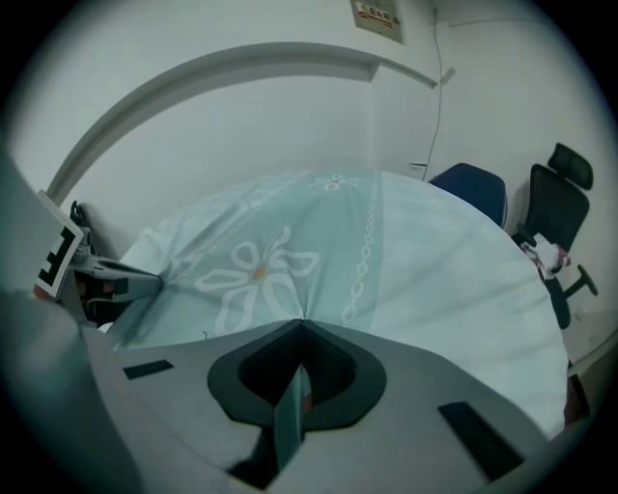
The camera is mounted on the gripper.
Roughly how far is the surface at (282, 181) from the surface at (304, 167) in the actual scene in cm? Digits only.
53.8

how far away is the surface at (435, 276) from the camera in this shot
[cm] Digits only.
12.5

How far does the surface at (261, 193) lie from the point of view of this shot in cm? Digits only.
41.1

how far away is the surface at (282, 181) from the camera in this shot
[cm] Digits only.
48.6

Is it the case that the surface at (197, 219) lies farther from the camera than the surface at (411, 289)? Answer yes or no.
yes

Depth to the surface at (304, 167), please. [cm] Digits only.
92.0

